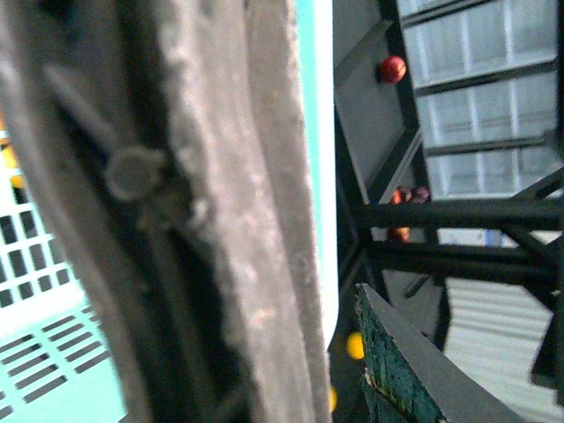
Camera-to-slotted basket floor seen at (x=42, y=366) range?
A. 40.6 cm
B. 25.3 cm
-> B
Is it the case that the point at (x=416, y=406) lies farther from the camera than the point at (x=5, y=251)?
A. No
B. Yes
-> A
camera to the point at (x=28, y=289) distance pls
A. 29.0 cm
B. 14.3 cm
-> A
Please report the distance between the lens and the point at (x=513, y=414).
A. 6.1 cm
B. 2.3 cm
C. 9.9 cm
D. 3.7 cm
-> A
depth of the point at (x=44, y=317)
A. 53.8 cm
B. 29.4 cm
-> B
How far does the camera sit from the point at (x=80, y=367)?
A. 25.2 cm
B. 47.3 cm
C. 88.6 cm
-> A
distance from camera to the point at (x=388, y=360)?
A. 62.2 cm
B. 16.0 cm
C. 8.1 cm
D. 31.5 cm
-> C
